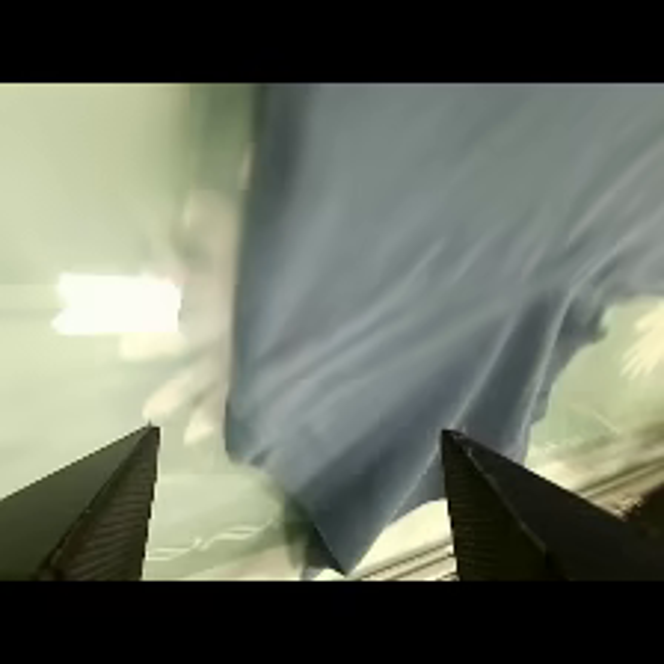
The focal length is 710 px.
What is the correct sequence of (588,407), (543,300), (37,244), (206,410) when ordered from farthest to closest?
(588,407) → (543,300) → (206,410) → (37,244)

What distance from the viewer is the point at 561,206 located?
283 mm

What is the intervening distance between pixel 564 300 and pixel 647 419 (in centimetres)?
26.1

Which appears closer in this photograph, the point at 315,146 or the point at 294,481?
the point at 315,146

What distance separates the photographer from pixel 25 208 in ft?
0.503

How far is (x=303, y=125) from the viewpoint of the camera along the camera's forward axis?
182 mm

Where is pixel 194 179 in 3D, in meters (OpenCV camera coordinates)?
(-0.028, -0.040, 0.173)

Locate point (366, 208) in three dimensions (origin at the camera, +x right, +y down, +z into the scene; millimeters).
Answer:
(17, -41, 216)

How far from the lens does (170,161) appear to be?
0.167m

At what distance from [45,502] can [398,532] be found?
33.0 cm

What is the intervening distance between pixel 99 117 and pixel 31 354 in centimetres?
6.2

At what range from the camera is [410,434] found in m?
0.326

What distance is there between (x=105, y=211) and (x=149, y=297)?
0.098ft

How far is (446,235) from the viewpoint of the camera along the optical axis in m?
0.249

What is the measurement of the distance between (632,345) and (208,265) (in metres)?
0.320

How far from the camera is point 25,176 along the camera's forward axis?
0.490ft

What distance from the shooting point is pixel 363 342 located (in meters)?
0.257

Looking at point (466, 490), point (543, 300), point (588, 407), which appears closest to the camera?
point (466, 490)

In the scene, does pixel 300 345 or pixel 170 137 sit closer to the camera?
pixel 170 137

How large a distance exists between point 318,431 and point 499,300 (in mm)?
94

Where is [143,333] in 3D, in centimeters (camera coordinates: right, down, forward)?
(-4.5, -0.3, 19.4)

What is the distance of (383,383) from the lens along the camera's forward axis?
28.5cm

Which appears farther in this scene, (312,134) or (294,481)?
(294,481)
